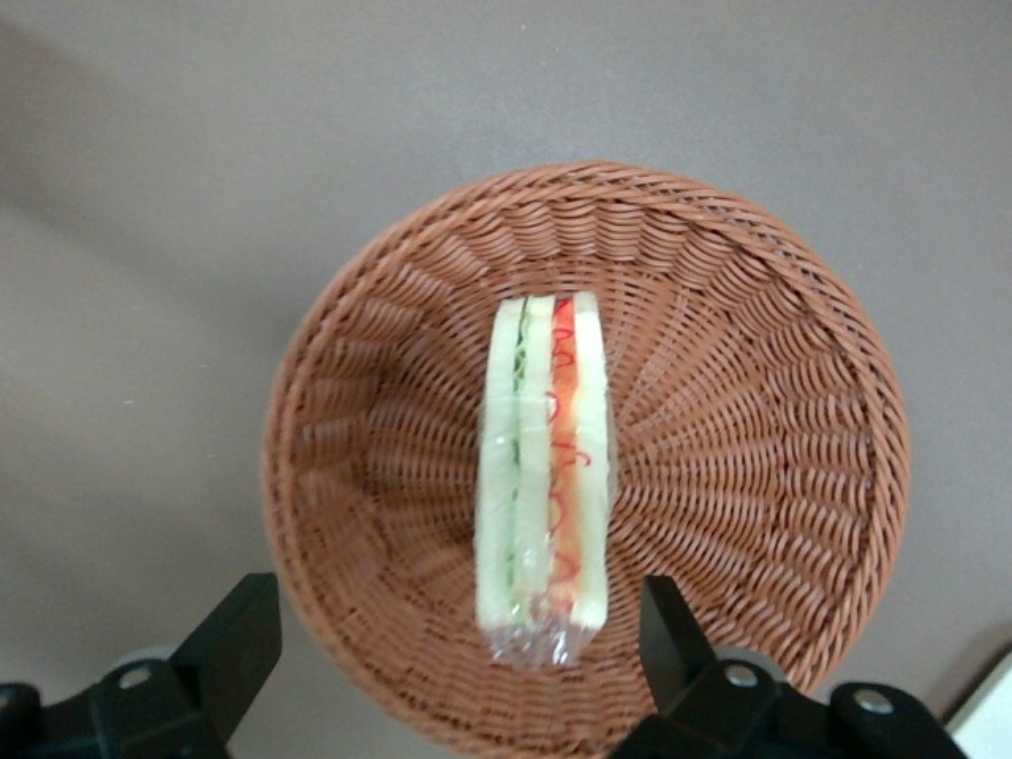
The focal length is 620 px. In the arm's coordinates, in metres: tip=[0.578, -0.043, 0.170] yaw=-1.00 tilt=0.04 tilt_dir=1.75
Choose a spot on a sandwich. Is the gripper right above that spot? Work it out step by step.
Sandwich: at (546, 476)
Spot straight below the gripper: (483, 503)
Gap right in the image ≈ 0.024 m
Gap up in the image ≈ 0.010 m
Image right, in the arm's axes = (cos(yaw), sin(yaw)) = (cos(-1.00), sin(-1.00)) = (0.540, -0.841)
Image up, in the arm's axes = (-sin(yaw), cos(yaw)) = (0.841, 0.540)
Move = gap right * image right + gap up * image up = 0.024 * (0.540, -0.841) + 0.010 * (0.841, 0.540) = (0.021, -0.015) m
Target = tip + move = (0.578, -0.043) + (0.021, -0.015) = (0.599, -0.058) m
Distance to move = sqrt(0.021^2 + (-0.015)^2) = 0.026 m
Lined up (within 0.02 m)? 0.026 >= 0.02, so no
